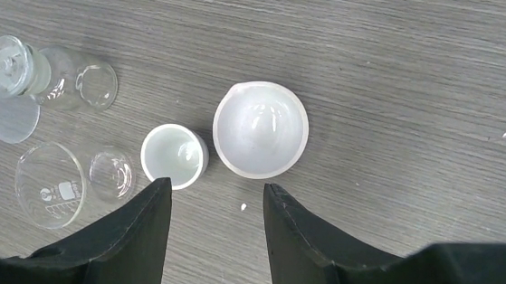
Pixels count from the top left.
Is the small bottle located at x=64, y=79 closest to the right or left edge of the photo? left
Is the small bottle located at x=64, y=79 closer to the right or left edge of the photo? left
